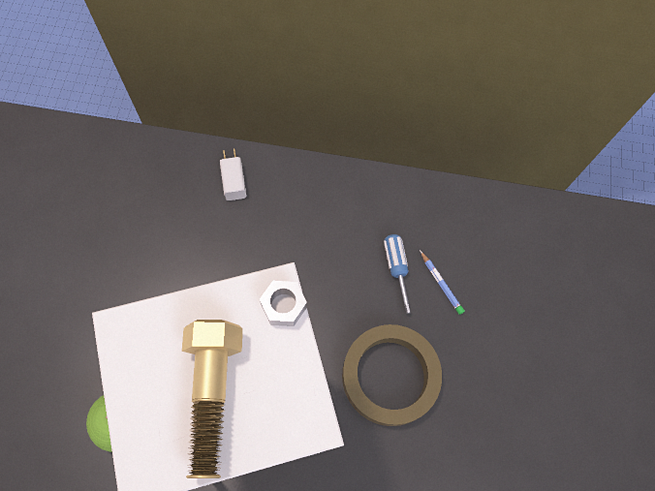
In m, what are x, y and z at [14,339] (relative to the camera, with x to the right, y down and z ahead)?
(-0.349, 0.105, 0.669)

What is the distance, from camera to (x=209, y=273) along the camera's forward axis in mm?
703

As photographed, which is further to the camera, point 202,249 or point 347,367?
point 202,249

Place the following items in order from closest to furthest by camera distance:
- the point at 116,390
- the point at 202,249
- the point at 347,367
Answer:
the point at 116,390 < the point at 347,367 < the point at 202,249

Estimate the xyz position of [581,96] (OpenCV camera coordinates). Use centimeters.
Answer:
(45.0, -26.4, 107.1)

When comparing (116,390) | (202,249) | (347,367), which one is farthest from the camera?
(202,249)

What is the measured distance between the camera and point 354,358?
0.649 meters

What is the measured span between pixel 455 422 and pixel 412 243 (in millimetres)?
210

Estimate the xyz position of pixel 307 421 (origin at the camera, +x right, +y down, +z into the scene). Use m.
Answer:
(-0.012, 0.107, 0.364)

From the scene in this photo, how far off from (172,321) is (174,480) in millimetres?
95

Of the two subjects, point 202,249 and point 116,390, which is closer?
point 116,390

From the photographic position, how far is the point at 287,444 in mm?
359

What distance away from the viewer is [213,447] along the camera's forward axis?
339 millimetres

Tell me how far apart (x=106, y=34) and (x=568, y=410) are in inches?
39.44

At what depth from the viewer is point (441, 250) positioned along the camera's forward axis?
72.3cm

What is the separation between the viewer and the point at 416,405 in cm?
63.4

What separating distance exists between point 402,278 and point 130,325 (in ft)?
1.243

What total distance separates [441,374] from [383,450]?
10.2 cm

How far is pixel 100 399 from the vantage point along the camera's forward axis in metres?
0.604

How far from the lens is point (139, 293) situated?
2.270 ft

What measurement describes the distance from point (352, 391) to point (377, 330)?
0.072 meters

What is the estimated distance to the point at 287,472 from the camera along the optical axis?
62.9 cm
